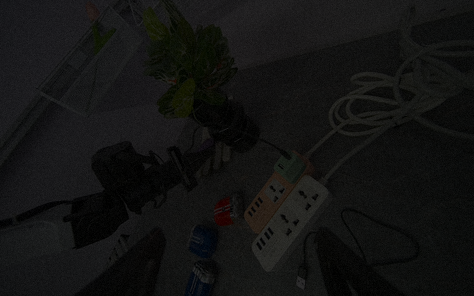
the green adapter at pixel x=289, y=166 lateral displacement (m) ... right by 0.08
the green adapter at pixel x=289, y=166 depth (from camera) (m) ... 0.27
